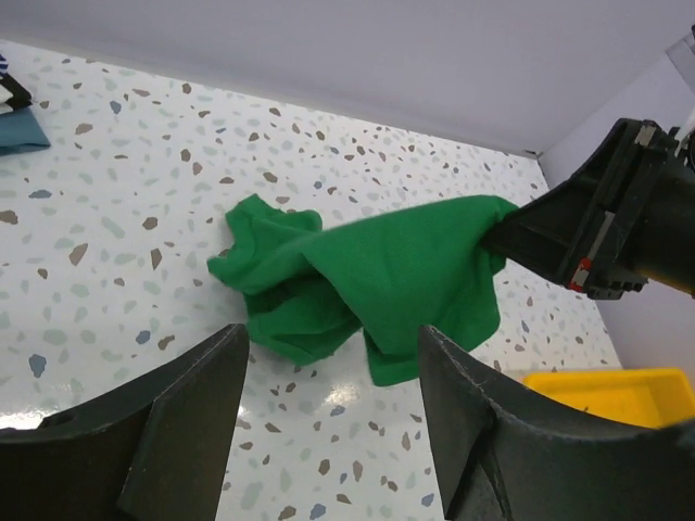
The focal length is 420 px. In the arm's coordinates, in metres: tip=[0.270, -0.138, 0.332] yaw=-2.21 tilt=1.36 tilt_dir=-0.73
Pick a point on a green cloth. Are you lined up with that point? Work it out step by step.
Green cloth: pixel (389, 274)
Going straight down, the gripper lands at: (208, 435)
Gap right in the picture ≈ 0.087 m
Gap up in the picture ≈ 0.094 m
Picture right, in the arm's axes = (cos(yaw), sin(yaw)) = (cos(-2.21), sin(-2.21)) = (-0.597, -0.803)
Picture up, in the arm's axes = (-sin(yaw), cos(yaw)) = (0.803, -0.597)
Move = gap right · picture right + gap up · picture up = 0.087 · (-0.597, -0.803) + 0.094 · (0.803, -0.597) = (0.024, -0.126) m
Target = tip + move = (0.270, -0.138) + (0.024, -0.126) = (0.294, -0.264) m
Length of the move = √(0.024² + (-0.126)²) = 0.128 m
Lined up (within 0.02 m)? 0.128 ≥ 0.02, so no
